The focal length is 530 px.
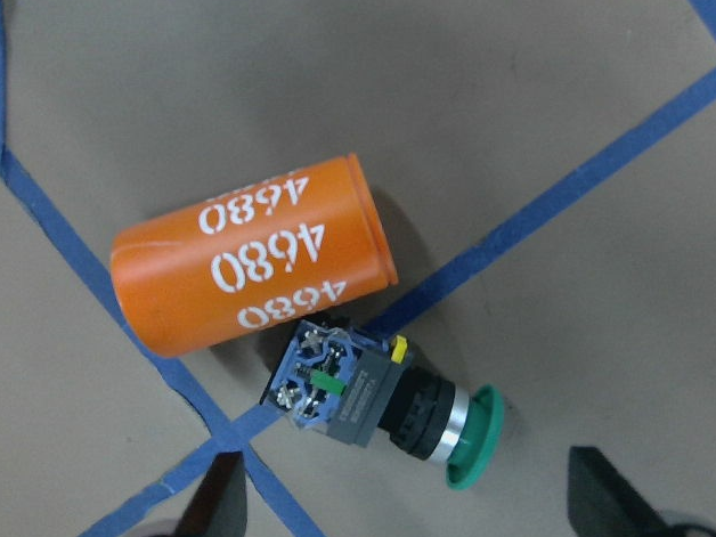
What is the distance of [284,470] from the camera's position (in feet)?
0.68

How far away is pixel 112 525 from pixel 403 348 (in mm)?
138

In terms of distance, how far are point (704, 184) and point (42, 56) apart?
24.8 cm

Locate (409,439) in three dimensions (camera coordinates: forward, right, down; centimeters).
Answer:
(17.5, 1.7, 5.7)

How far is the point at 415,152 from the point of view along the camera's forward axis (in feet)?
0.64

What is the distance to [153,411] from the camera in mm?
204

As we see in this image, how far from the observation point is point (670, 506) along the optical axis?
0.689 ft

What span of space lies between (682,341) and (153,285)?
193 mm

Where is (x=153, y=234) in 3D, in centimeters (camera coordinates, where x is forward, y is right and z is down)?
(15.7, -6.0, -1.0)

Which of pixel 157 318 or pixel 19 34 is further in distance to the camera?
pixel 19 34

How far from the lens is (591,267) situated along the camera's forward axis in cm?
20.0

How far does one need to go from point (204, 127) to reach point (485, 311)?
0.12 metres

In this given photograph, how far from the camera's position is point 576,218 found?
0.651 ft

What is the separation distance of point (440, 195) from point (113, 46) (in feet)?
0.43

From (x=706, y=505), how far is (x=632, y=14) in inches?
7.61

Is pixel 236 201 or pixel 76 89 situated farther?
pixel 76 89

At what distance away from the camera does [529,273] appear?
0.657 feet

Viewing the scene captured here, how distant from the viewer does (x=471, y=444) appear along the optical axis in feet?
0.58

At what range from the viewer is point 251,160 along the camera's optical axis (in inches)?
7.68

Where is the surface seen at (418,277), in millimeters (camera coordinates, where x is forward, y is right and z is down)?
(200, 23, 3)
